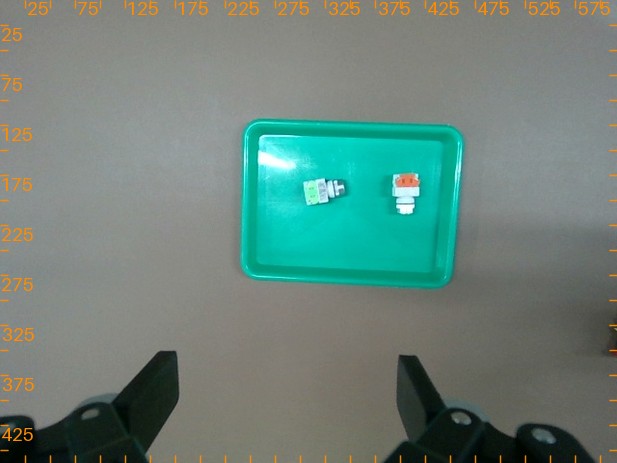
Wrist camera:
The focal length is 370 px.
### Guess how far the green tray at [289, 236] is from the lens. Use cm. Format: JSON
{"result_cm": 61.7}

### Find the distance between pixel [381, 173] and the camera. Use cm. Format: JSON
{"result_cm": 59.6}

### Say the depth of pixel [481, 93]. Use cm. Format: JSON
{"result_cm": 57.5}

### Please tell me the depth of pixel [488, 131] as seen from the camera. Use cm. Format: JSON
{"result_cm": 58.2}

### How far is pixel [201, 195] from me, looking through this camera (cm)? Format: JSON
{"result_cm": 61.3}

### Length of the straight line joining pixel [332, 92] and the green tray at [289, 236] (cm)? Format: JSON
{"result_cm": 23.9}

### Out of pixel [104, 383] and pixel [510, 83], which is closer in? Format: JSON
{"result": "pixel [510, 83]"}

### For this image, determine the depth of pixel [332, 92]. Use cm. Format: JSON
{"result_cm": 58.4}

